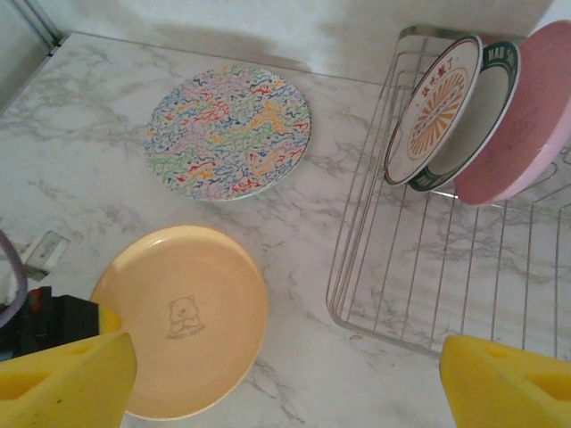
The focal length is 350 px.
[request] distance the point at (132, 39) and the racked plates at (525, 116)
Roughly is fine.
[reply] Somewhere around 67 cm.
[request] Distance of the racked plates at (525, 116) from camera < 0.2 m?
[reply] No.
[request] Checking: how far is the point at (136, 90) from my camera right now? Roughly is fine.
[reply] 62 cm.
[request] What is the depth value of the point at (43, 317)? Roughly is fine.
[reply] 31 cm, roughly.
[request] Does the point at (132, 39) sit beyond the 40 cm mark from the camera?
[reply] Yes.
